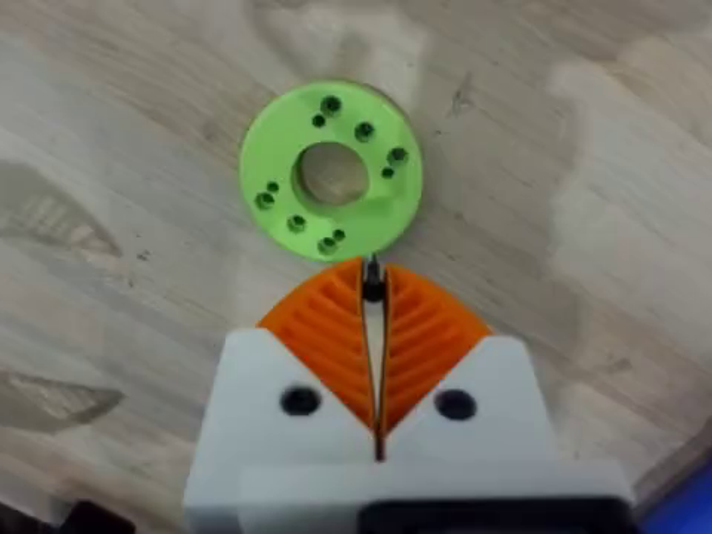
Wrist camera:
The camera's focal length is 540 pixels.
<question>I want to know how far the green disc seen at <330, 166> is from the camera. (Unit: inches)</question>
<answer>about 10.8 inches</answer>
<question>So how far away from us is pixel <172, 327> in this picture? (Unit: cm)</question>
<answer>about 32.2 centimetres</answer>
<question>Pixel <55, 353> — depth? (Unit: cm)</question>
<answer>about 33.6 centimetres</answer>
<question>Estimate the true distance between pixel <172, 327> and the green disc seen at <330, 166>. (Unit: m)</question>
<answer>about 0.137 metres</answer>
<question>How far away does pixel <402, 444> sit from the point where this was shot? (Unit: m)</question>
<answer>about 0.126 metres</answer>
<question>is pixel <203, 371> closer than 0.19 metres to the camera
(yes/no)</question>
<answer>no</answer>
